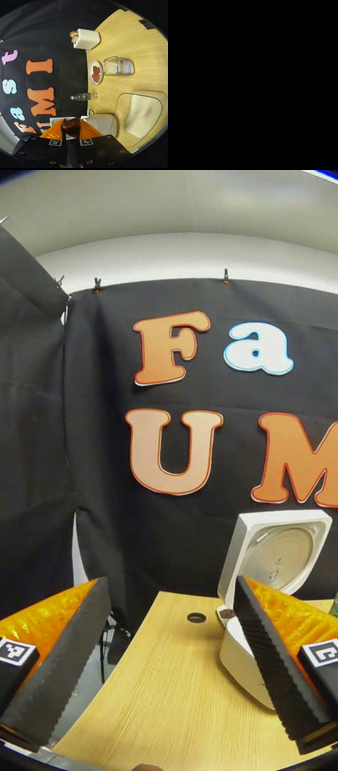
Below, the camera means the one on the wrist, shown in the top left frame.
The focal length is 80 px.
I need to know which is nearer the camera, the plastic bottle located at (81, 96) or the wooden spoon located at (71, 123). -> The wooden spoon
I need to know which is nearer the camera, the spot at (80, 50) or the spot at (91, 36). -> The spot at (91, 36)
I need to know which is nearer the camera, the spot at (68, 121) or the spot at (99, 98). -> The spot at (68, 121)
I need to know which is nearer the camera, the spot at (87, 30) or the spot at (42, 107). -> The spot at (87, 30)
Report the depth value at the spot at (44, 81). [inches] Round it. Spell it out. -> Twenty-seven inches
